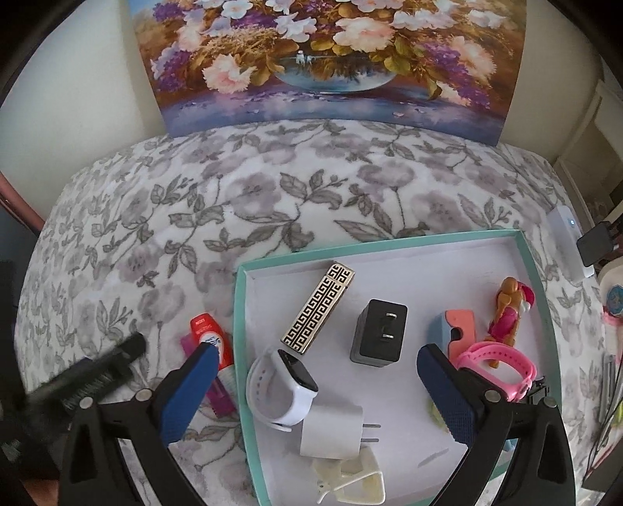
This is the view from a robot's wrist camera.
What's the distance from my viewpoint to the small figurine near (507, 310)? Give it in inches. A rough figure will do. Just the number.

6

Need to know the nearer one: the red tube near (208, 336) or the floral cloth near (234, 202).

red tube

Given the gold-patterned case near (317, 310) and the white charger near (332, 429), return the one farther from the camera.

gold-patterned case

If I'm looking through this camera, how far away is the black charger near (379, 331)? Give it in inches. A rough figure will do. Just the number.

6

Estimate depth: the point at (314, 206). Give it in inches. A rough figure will do. Just the number.

10

Which of the point at (241, 258) or the point at (414, 126) is the shorter distance from the camera?

point at (241, 258)

What depth would a depth sensor at the camera report for the point at (420, 307)? Give it in inches. A rough figure will do. Just the number.

8

